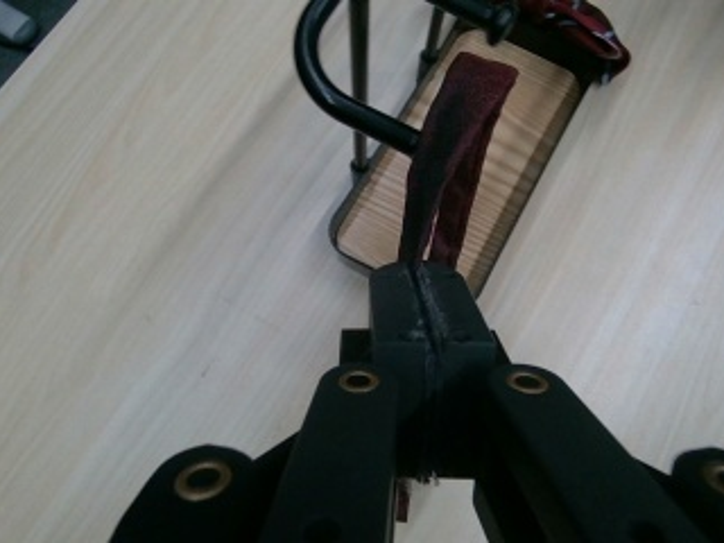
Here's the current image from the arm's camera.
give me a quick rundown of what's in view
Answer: A black gripper is closed on a strip of dark red fabric over a pale wood-look table. Behind it is a small stand with a rounded rectangular wood-look base and black metal rods. More dark red fabric is bunched up near the top right.
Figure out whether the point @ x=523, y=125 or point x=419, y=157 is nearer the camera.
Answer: Point x=419, y=157
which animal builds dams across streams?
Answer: Beavers build dams across streams using branches and mud.
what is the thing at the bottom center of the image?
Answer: a black robot gripper
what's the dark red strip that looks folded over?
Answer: It's a strip of dark red, velvety-looking fabric.
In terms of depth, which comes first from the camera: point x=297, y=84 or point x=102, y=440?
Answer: Point x=102, y=440
